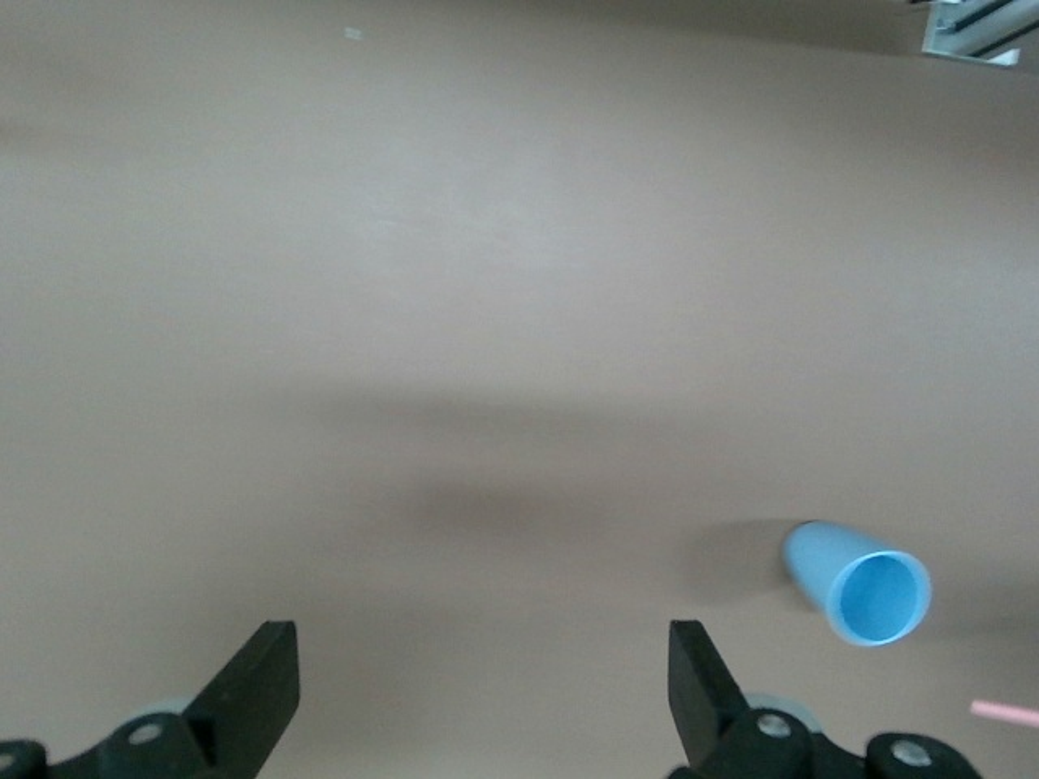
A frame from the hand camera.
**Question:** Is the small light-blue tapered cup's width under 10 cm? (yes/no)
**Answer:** Yes.

